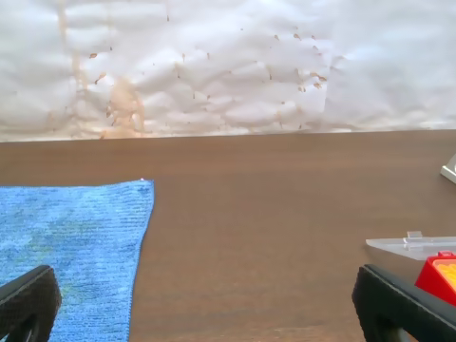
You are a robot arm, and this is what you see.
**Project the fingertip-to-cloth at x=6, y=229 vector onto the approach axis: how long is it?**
21.8 centimeters

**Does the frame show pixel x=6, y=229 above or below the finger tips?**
above

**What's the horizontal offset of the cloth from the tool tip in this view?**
25.1 centimeters left

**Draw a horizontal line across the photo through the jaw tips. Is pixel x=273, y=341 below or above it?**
below

